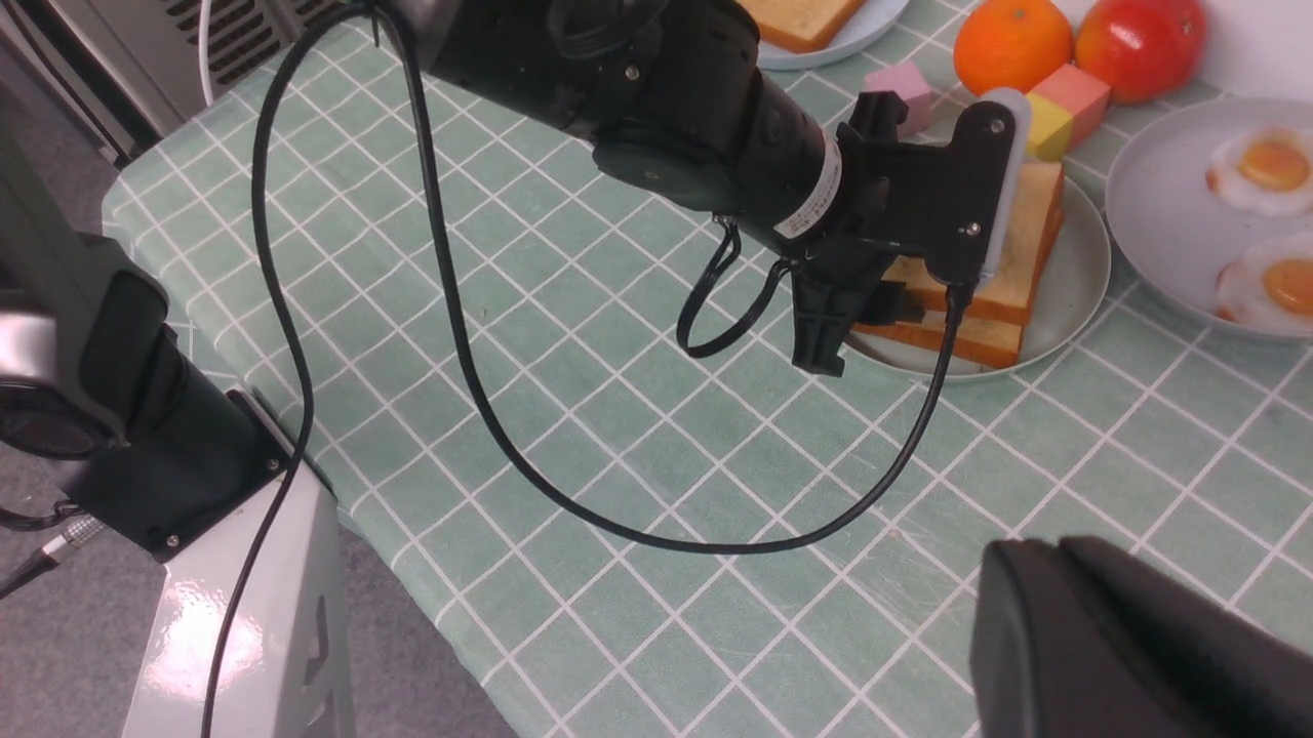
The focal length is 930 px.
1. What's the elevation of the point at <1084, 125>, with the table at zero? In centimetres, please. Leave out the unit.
1.8
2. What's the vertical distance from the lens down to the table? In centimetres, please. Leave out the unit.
48.6
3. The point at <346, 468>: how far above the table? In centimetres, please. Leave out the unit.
0.0
